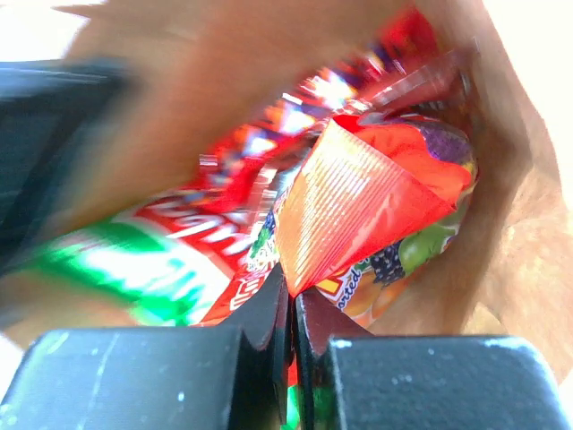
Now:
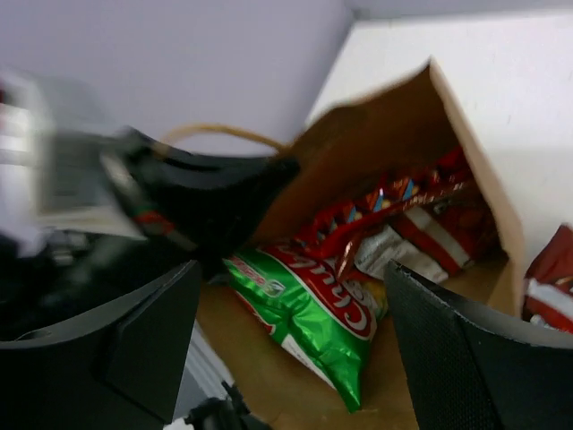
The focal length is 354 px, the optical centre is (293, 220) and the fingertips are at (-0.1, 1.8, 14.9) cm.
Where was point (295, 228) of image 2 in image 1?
[187, 173]
